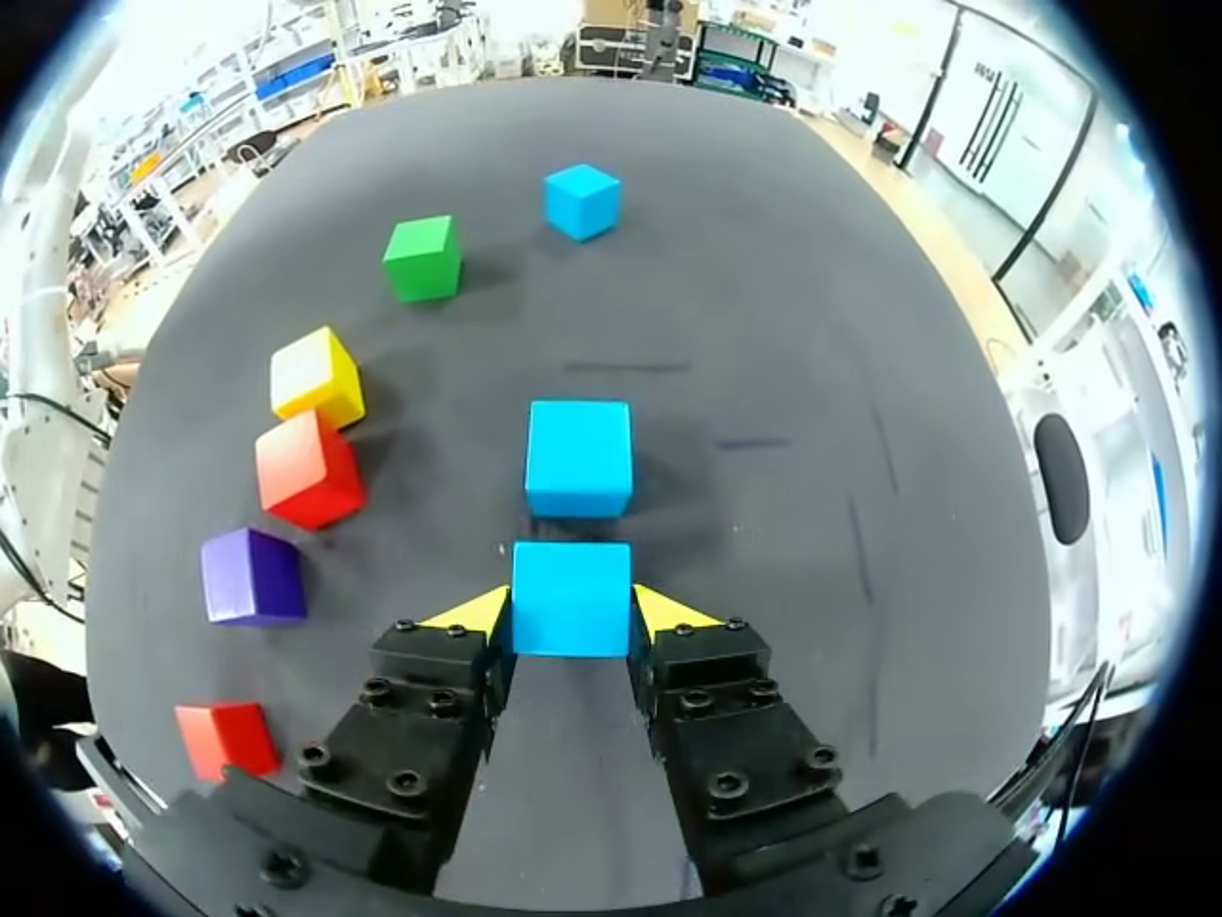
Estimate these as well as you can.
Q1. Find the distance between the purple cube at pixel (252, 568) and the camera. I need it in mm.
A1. It's 95 mm away.

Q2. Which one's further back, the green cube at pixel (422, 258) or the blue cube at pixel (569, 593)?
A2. The green cube is farther.

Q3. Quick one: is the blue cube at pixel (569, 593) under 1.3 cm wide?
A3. No.

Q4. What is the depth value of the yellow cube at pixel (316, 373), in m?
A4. Depth: 0.12 m.

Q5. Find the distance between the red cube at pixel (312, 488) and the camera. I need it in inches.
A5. I'd estimate 4 in.

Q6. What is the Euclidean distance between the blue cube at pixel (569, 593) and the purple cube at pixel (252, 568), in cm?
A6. approx 11 cm

